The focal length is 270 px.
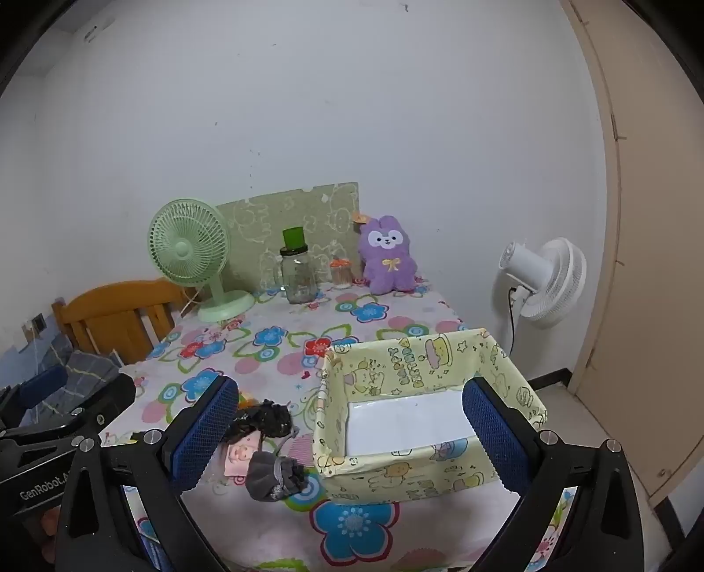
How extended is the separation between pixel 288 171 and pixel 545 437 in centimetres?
77.1

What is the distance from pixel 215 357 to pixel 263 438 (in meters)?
0.252

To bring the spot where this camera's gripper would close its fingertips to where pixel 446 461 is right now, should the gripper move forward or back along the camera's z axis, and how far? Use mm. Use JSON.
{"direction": "forward", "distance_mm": 41}

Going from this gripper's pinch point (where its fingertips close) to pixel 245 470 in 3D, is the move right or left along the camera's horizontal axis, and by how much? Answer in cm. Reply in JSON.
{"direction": "left", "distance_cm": 11.8}

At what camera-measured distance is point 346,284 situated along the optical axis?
741 mm

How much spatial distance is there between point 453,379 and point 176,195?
0.865 metres

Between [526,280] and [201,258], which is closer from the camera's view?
[201,258]

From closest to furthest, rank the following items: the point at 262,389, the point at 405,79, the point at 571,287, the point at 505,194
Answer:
the point at 262,389
the point at 571,287
the point at 405,79
the point at 505,194

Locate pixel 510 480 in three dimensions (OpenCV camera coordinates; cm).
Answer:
(5.1, 5.7, 6.1)

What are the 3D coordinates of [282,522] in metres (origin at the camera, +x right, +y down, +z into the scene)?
(-0.066, 0.217, 0.195)

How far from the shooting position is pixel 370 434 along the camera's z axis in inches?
11.25

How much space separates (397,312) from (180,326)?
566 mm

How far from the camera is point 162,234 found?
1.640 ft

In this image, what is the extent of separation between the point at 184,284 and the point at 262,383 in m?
0.353

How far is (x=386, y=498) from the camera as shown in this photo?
19.6cm

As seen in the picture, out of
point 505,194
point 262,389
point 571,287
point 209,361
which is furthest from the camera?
point 505,194

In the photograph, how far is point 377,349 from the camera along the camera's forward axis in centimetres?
30.2

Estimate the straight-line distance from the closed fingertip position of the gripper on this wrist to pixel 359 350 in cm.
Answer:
17.4

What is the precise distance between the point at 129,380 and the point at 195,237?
0.491 m

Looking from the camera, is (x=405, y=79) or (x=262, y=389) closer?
(x=262, y=389)

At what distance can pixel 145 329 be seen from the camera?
825 mm

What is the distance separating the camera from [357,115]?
2.037 ft

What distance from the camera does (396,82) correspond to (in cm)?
57.8

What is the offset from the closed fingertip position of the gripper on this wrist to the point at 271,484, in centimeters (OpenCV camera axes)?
(-7.7, 14.1, 8.2)

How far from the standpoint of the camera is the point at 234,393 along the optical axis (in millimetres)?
102

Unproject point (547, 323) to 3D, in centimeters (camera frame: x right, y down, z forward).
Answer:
(56.0, 6.1, 61.8)
